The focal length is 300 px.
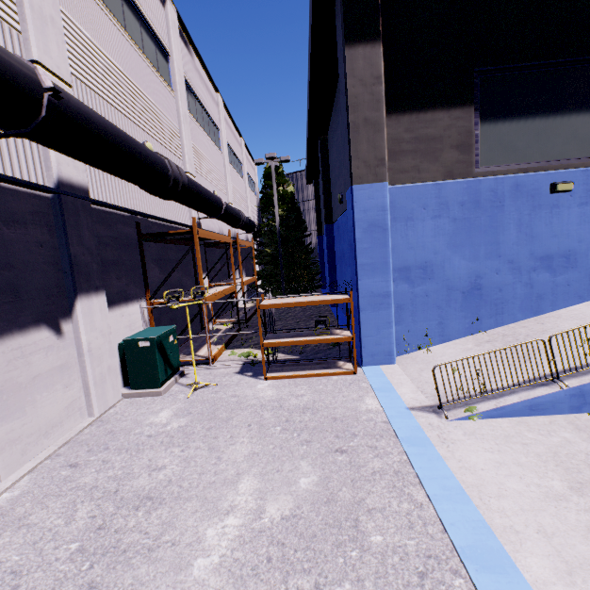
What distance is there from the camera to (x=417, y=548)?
3.37m

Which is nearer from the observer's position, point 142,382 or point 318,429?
point 318,429

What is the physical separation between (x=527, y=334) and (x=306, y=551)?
774cm

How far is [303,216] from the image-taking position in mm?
31651

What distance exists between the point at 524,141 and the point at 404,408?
8.03m

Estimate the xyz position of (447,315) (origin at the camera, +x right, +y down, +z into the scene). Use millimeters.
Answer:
(4479, 594, 8915)

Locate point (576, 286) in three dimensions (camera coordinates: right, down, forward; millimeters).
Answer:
(8063, -260, 8702)

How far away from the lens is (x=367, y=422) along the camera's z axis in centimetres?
590

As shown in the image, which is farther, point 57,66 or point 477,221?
point 477,221

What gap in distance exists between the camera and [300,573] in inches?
126

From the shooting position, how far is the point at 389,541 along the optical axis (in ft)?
11.4

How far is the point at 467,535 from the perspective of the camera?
3419 millimetres

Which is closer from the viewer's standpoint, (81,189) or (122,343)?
(81,189)

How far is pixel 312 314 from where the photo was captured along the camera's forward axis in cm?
1720

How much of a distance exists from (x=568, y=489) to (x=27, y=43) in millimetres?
11749

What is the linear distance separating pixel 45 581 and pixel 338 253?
15.0 m

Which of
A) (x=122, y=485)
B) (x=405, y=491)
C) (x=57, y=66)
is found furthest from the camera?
(x=57, y=66)

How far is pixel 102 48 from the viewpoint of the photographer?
27.7 ft

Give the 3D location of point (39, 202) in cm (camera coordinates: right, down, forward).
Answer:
(-514, -187, 601)

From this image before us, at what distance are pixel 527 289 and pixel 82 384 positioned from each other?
39.0 ft

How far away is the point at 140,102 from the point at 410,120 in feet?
29.4

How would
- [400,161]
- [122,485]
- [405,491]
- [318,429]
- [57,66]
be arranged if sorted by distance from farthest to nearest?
[400,161] → [57,66] → [318,429] → [122,485] → [405,491]

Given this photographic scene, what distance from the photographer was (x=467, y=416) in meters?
5.63
